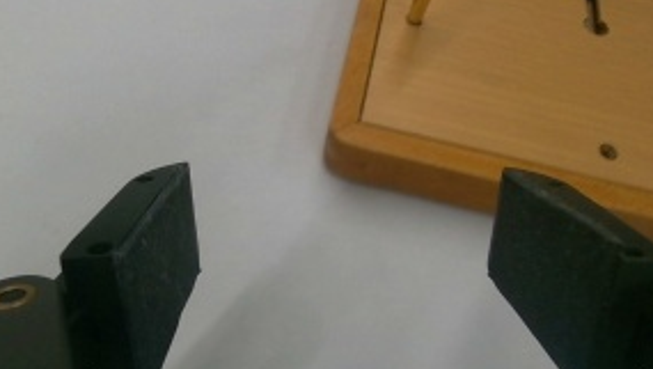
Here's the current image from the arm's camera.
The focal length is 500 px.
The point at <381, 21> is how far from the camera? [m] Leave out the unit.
0.177
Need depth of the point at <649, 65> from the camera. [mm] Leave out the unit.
181
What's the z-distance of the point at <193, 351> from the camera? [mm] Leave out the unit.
132
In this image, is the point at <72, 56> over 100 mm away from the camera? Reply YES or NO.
YES
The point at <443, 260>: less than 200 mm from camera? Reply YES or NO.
YES
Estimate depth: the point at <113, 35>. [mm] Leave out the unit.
187
